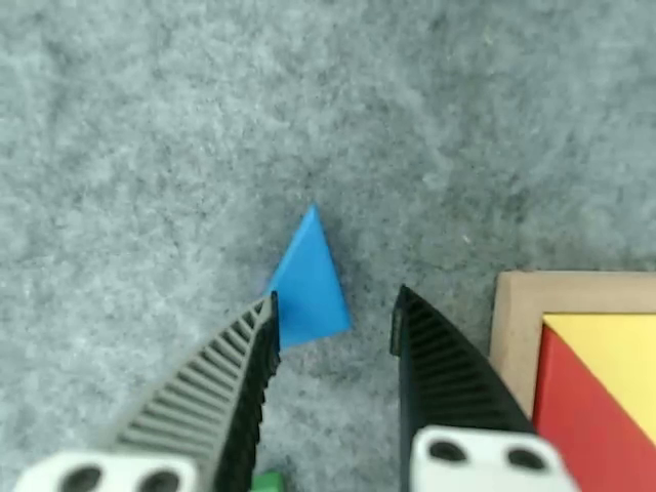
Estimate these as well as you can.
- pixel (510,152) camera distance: 5.0 in
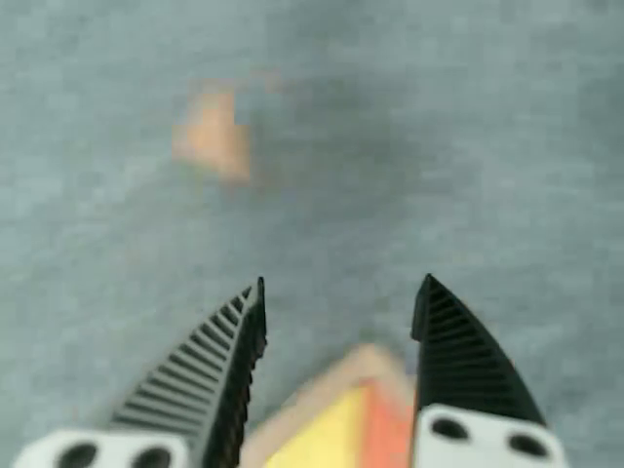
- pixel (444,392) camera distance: 3.4 in
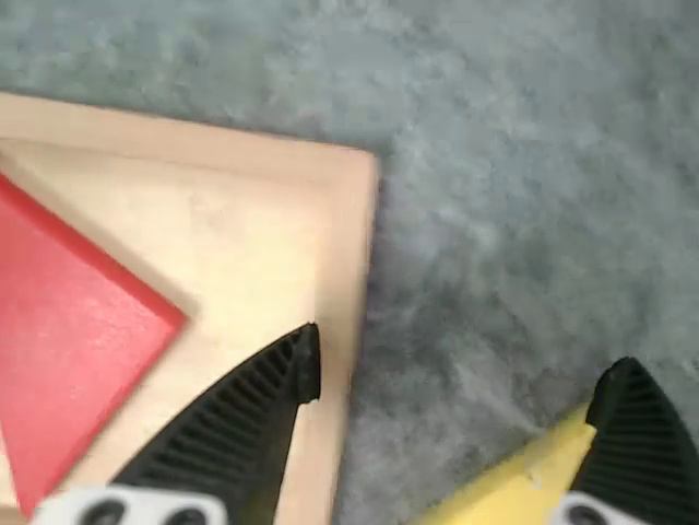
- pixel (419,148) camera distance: 4.9 in
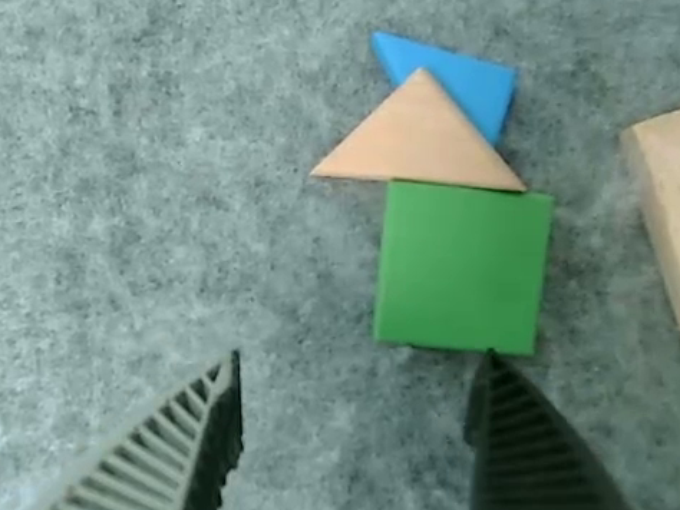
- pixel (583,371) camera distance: 5.4 in
